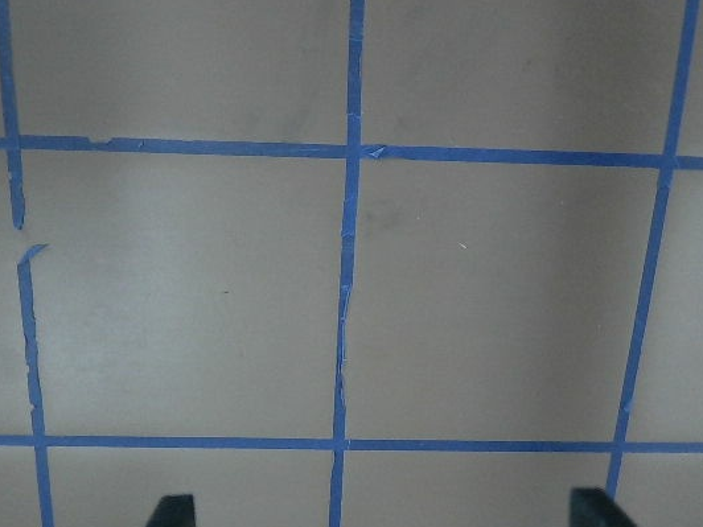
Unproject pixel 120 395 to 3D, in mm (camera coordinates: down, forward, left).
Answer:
(106, 481, 184)

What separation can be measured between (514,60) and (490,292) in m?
0.172

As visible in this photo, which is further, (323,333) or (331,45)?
(323,333)

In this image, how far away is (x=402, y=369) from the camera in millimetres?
492

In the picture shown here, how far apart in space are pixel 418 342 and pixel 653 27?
28.4 centimetres

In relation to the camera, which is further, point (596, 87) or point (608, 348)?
point (608, 348)

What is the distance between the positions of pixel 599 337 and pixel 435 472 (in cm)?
17.4

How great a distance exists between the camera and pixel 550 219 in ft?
1.550

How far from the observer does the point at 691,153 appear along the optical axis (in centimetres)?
46.8

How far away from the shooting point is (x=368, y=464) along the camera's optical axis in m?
0.509

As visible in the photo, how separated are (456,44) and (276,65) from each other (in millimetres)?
127

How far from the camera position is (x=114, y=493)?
19.71 inches

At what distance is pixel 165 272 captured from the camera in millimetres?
462

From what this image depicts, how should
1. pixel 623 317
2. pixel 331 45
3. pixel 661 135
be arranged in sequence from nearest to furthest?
pixel 331 45 → pixel 661 135 → pixel 623 317

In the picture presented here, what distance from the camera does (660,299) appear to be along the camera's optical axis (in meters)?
0.493

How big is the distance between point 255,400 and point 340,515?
0.129 metres

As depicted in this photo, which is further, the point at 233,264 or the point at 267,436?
the point at 267,436

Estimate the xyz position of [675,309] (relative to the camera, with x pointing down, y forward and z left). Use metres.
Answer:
(0.037, 0.495, -0.258)

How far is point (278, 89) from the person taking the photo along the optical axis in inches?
17.23

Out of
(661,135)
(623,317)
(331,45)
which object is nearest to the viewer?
(331,45)

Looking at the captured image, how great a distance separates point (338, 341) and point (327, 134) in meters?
0.160

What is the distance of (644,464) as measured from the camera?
0.526 meters

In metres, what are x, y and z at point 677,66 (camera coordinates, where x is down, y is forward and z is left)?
(-0.141, 0.453, -0.234)
